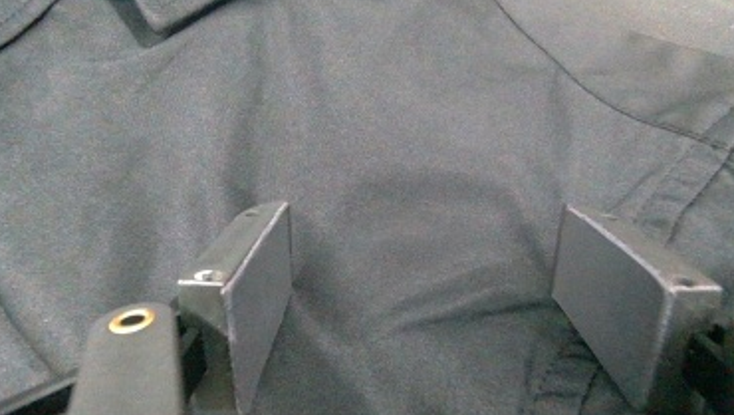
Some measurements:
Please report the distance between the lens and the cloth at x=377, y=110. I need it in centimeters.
15.5 cm.

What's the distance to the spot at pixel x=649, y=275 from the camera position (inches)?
2.6 in.

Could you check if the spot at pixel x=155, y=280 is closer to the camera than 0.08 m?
No.

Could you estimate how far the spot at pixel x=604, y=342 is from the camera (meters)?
0.079 m.

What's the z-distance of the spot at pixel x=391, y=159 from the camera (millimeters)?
145 mm.

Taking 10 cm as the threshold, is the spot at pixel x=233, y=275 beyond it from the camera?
No.

